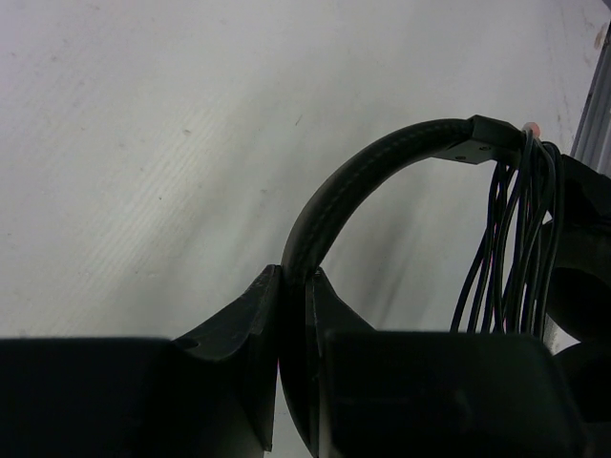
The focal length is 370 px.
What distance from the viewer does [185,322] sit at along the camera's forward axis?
0.235m

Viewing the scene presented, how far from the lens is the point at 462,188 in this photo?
33.9 centimetres

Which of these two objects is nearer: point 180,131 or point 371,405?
point 371,405

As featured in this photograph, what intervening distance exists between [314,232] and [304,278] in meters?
0.016

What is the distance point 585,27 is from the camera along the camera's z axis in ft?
1.460

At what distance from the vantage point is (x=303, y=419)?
0.406ft

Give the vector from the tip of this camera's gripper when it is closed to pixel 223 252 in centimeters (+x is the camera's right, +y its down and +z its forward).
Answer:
(-5.0, -0.4, 9.9)

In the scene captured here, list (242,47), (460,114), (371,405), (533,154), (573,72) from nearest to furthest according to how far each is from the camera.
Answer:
(371,405) < (533,154) < (242,47) < (460,114) < (573,72)

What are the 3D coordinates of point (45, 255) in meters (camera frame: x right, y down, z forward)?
(-0.149, 0.012, 0.210)

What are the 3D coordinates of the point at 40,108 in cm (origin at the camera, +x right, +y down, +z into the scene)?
(-15.7, -7.4, 21.7)

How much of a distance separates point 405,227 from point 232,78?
17.6 cm

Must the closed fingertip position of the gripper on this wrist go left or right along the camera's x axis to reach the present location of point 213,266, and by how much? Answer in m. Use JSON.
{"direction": "left", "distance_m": 0.056}

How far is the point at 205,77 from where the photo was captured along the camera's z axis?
0.257 metres

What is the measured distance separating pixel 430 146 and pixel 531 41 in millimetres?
370

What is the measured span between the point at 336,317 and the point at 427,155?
83mm

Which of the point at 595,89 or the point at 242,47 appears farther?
the point at 595,89

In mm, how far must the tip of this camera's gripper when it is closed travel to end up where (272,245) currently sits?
115

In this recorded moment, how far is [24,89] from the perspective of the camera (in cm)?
21.4

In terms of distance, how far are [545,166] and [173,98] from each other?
0.719ft

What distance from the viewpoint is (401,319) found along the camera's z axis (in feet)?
0.976

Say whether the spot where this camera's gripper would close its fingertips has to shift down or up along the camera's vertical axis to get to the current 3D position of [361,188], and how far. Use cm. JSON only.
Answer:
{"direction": "up", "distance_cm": 3.3}

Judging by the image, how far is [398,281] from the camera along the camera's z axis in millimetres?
300

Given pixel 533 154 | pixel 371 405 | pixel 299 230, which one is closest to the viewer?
pixel 371 405

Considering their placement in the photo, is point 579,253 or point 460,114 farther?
point 460,114

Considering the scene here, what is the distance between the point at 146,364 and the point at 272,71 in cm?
27.7

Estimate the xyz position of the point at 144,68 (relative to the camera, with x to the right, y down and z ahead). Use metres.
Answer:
(-0.107, -0.109, 0.242)

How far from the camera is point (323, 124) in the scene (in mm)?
289
